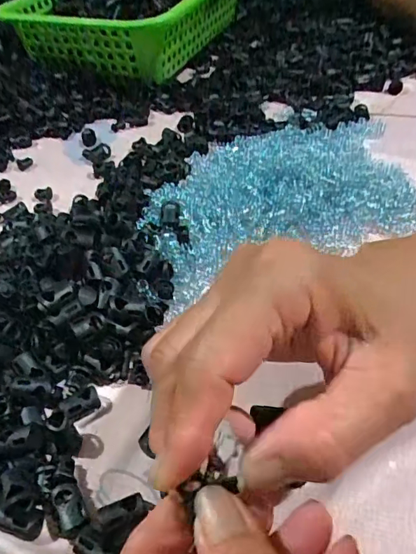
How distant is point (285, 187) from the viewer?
13.73 inches

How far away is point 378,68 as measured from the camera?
1.740ft

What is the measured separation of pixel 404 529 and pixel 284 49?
1.692 ft

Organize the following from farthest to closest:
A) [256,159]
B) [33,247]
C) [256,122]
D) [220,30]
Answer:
[220,30] → [256,122] → [256,159] → [33,247]

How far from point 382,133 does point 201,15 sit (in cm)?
25.7

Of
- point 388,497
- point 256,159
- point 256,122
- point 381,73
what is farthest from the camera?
point 381,73

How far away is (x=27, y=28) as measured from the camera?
1.671ft

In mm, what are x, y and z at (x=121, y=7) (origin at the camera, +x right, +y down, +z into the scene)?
(-96, -298, 533)

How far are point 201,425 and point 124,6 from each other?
52.4cm

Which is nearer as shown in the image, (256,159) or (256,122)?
(256,159)

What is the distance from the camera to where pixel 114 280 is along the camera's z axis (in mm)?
277

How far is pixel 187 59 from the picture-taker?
1.817 ft

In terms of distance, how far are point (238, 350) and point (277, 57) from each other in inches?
19.19

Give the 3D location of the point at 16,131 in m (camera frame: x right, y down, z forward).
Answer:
(-0.191, -0.145, 0.468)

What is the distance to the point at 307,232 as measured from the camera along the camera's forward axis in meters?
0.334

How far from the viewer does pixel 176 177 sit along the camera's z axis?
0.387m

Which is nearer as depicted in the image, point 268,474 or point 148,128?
point 268,474

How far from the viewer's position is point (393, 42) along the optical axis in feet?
1.787

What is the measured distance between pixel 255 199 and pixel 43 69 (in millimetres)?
332

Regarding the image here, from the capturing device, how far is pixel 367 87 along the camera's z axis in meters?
0.509

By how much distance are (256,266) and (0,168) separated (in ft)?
1.134

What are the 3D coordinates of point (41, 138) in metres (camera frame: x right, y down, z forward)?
(-0.168, -0.138, 0.471)
